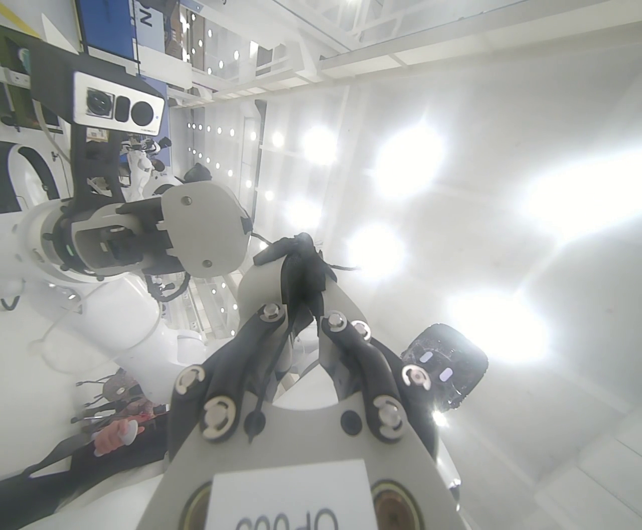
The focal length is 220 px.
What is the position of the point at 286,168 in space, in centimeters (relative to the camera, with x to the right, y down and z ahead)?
(-57.3, -237.6, 564.0)

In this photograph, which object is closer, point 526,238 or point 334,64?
point 526,238

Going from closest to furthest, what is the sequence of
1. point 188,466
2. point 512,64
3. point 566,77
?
1. point 188,466
2. point 566,77
3. point 512,64

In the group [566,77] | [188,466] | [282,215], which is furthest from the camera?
[282,215]

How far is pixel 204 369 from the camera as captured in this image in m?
0.076

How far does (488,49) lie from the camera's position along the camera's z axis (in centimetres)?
300.6

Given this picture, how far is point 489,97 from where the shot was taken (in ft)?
9.643

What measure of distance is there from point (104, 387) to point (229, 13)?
6.835 m

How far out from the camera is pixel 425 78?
356.0 cm

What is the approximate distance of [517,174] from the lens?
108.49 inches

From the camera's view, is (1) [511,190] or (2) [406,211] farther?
(2) [406,211]

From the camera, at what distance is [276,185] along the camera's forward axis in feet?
19.459

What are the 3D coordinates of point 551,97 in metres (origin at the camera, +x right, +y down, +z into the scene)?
(2.730, -1.859, 2.516)

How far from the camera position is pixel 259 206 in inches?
255.59

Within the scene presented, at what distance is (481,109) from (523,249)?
1.941 metres

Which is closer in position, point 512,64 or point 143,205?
point 143,205

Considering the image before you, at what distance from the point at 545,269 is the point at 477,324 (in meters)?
1.096

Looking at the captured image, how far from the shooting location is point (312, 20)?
14.808 feet

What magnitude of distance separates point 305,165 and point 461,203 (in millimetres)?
3362

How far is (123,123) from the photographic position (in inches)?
6.45

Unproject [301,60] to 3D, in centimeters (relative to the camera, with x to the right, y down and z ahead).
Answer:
(-14.8, -418.3, 463.8)

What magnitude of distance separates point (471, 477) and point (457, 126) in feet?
17.810

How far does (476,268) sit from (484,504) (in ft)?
12.103
